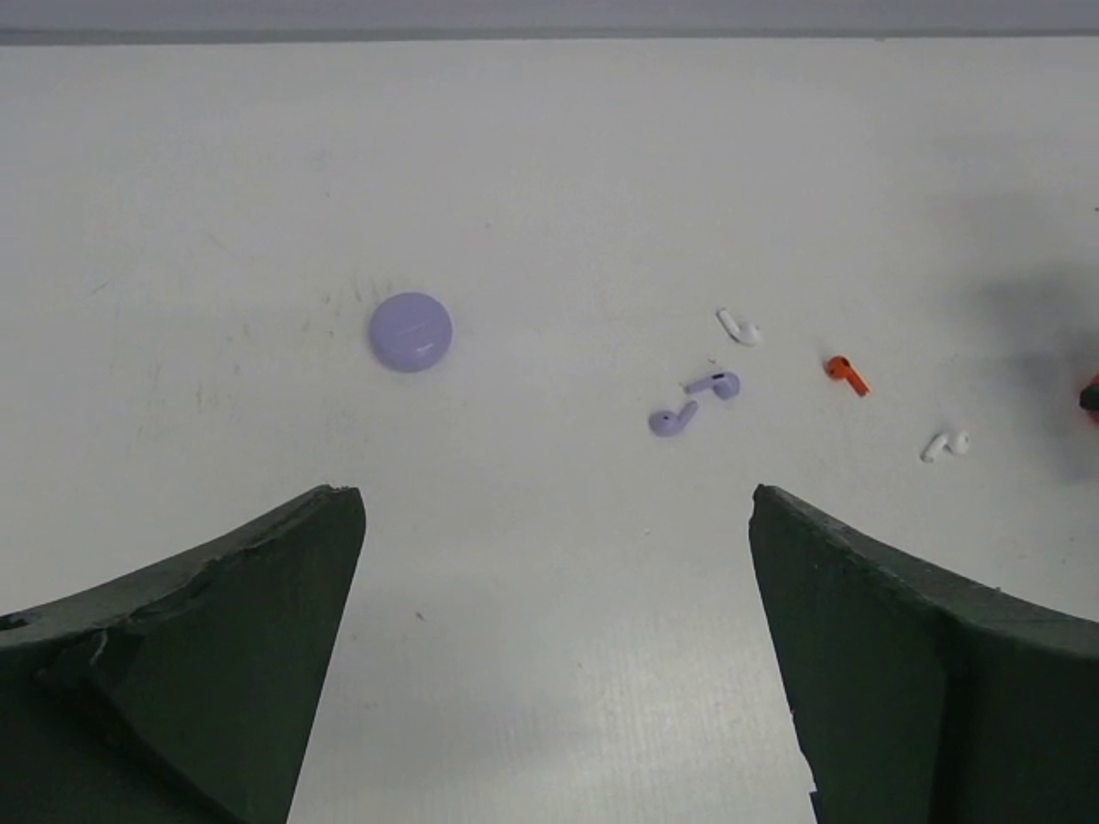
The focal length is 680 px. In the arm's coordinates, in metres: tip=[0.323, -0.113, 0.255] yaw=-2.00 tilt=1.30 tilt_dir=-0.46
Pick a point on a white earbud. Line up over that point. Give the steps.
White earbud: pixel (952, 442)
Where the gripper would land: (506, 628)
Offset right in the image ~ 0.277 m
Offset up in the image ~ 0.117 m
Image right, in the arm's axes = (cos(yaw), sin(yaw)) = (cos(-2.00), sin(-2.00)) = (-0.416, -0.909)
Image up, in the arm's axes = (-sin(yaw), cos(yaw)) = (0.909, -0.416)
Move = offset right * image right + offset up * image up = 0.277 * (-0.416, -0.909) + 0.117 * (0.909, -0.416) = (-0.009, -0.300) m
New position = tip + move = (0.323, -0.113) + (-0.009, -0.300) = (0.314, -0.413) m
Distance to move = sqrt((-0.009)**2 + (-0.300)**2) = 0.300 m
Lined up before the move (within 0.02 m)? 0.300 >= 0.02, so no
